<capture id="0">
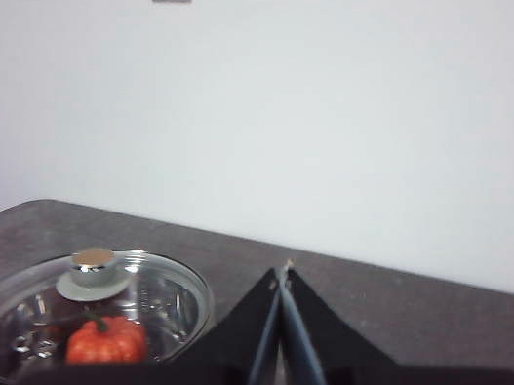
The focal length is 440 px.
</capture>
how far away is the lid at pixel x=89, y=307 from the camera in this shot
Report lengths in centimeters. 44.4 centimeters
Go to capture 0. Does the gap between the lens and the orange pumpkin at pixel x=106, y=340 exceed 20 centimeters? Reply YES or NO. YES
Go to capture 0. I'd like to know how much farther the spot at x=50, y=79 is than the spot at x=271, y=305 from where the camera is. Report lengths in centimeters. 89.9 centimeters
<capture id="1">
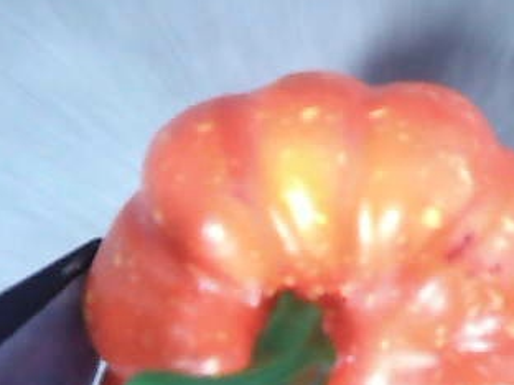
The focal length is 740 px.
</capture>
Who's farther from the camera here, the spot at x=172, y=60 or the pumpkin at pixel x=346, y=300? the spot at x=172, y=60
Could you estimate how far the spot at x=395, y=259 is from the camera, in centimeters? 9.8 centimeters
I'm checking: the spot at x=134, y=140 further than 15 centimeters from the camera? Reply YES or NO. YES
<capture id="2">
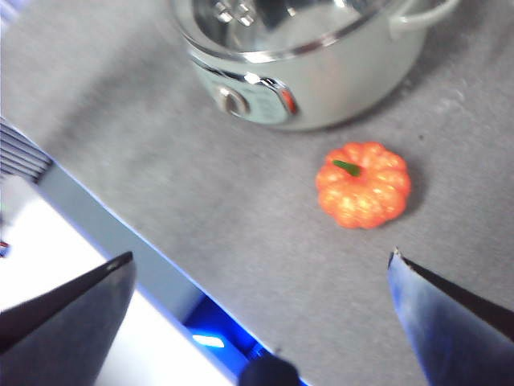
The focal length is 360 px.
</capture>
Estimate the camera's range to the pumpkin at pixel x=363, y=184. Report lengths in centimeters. 31.4 centimeters
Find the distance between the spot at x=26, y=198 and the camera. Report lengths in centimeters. 50.2 centimeters
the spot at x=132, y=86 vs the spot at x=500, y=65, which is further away the spot at x=132, y=86
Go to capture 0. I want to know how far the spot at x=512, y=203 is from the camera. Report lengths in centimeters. 71.6 centimeters
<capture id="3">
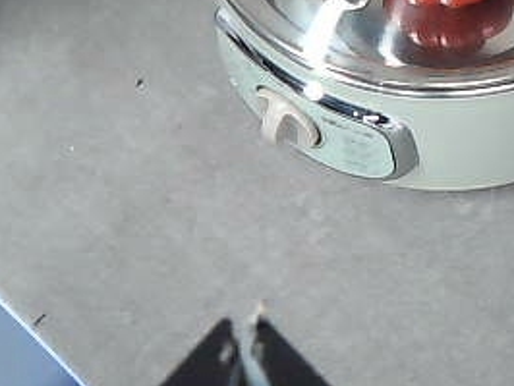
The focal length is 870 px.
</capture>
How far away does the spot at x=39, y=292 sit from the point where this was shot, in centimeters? 50.9 centimeters
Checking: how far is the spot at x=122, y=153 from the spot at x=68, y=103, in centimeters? 5.3 centimeters
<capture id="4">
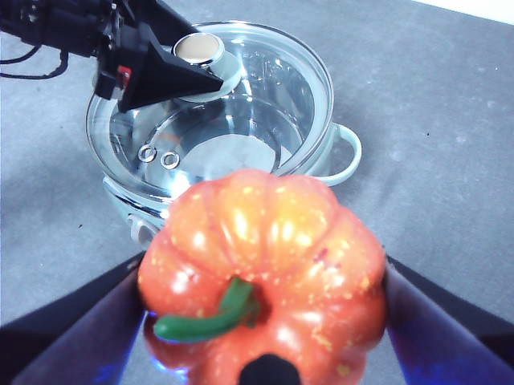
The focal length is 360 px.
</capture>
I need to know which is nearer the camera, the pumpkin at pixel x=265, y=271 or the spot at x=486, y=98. the pumpkin at pixel x=265, y=271
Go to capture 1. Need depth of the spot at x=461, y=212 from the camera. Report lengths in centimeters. 10.0 centimeters
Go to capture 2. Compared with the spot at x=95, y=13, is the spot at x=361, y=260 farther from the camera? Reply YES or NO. NO
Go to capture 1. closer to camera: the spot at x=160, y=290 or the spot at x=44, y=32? the spot at x=160, y=290
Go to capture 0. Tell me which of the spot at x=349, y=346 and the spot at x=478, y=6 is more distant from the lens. the spot at x=478, y=6
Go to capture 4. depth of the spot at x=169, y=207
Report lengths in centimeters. 11.2 centimeters
